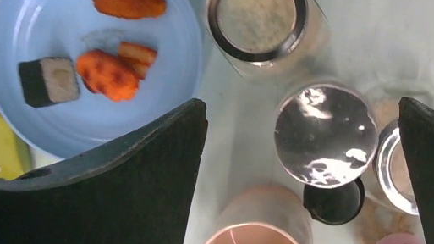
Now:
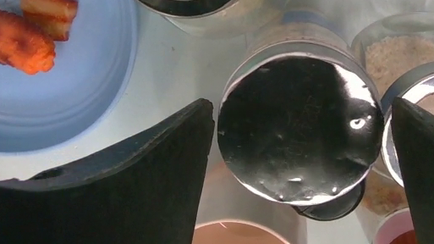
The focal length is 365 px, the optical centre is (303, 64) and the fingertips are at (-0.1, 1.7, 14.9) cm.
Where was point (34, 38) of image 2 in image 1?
[126, 74]
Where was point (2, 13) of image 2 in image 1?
[106, 55]
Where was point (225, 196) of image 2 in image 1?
[257, 206]
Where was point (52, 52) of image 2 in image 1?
[136, 86]
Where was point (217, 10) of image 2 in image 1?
[266, 62]
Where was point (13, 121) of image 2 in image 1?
[82, 138]
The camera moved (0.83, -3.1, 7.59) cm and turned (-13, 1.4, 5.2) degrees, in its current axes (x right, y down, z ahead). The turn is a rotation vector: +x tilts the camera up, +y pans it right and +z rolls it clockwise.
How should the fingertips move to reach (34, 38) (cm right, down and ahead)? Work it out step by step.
Same point in image 1: (126, 74)
Lens distortion: small
Corrected for the turn = (126, 74) rotated by (13, -1.4, -5.2) degrees = (110, 7)
Parallax in x = 110 - 34 = 76 px
Pixels from centre = 110 - 303 = -193 px
Depth = (focal length * move right - pixels from centre * move ahead) / parallax = (365 * 0.83 - (-193) * 7.59) / 76 = (302.95 - (-1464.87)) / 76 = 1767.82 / 76 = 23.3 cm
Right of the camera ~ -17.4 cm
Down from the camera ~ -1.7 cm
From the fingertips = (right, down, depth) - fingertips = (-17.4, -1.7, 23.3) - (-0.1, 1.7, 14.9) = (-17.3, -3.4, 8.4) cm
Would closing now pinch that exact spot? no
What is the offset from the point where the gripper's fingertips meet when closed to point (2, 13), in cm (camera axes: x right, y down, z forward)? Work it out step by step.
Same point in image 1: (106, 55)
Lens distortion: small
Corrected for the turn = (106, 55) rotated by (13, -1.4, -5.2) degrees = (85, -11)
Parallax in x = 85 - 2 = 83 px
Pixels from centre = 85 - 303 = -218 px
Depth = (focal length * move right - pixels from centre * move ahead) / parallax = (365 * 0.83 - (-218) * 7.59) / 83 = (302.95 - (-1654.62)) / 83 = 1957.57 / 83 = 23.6 cm
Right of the camera ~ -19.7 cm
Down from the camera ~ -3.3 cm
From the fingertips = (right, down, depth) - fingertips = (-19.7, -3.3, 23.6) - (-0.1, 1.7, 14.9) = (-19.6, -5.0, 8.7) cm
Would closing now pinch that exact spot? no
